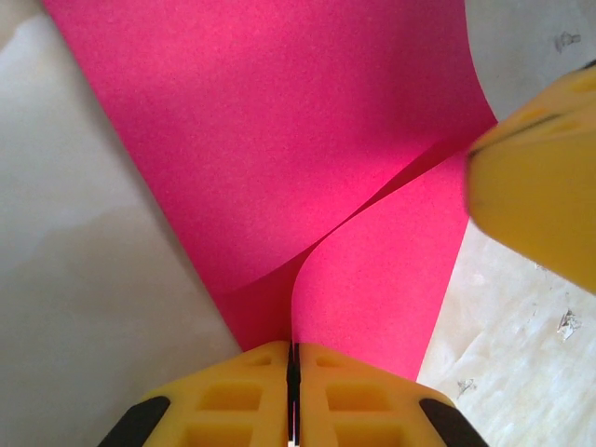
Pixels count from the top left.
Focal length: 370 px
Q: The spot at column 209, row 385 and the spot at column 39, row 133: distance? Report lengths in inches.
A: 2.2in
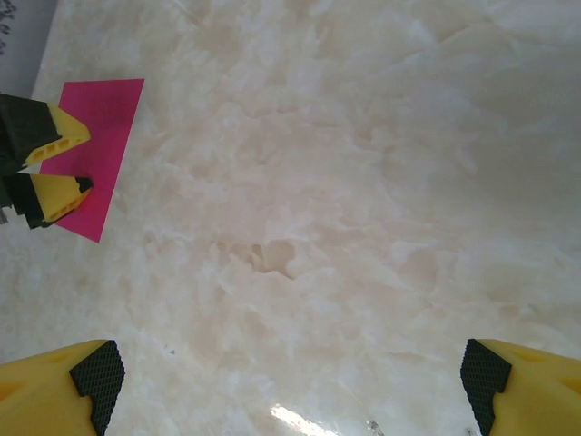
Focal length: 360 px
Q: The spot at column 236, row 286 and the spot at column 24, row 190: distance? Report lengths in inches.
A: 11.1in
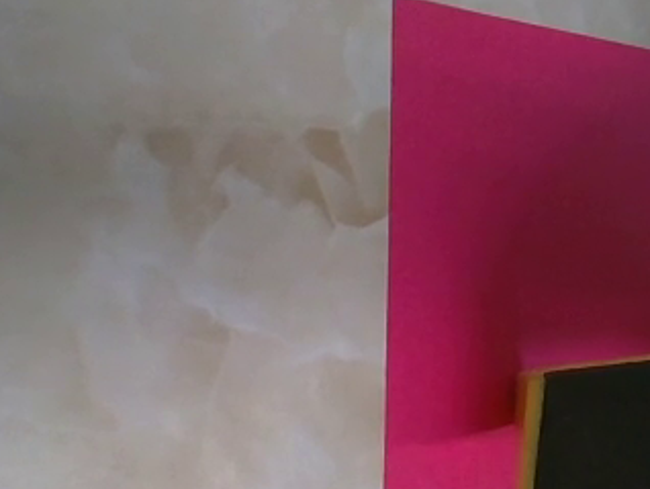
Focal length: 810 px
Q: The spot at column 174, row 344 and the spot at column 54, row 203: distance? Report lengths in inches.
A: 1.4in
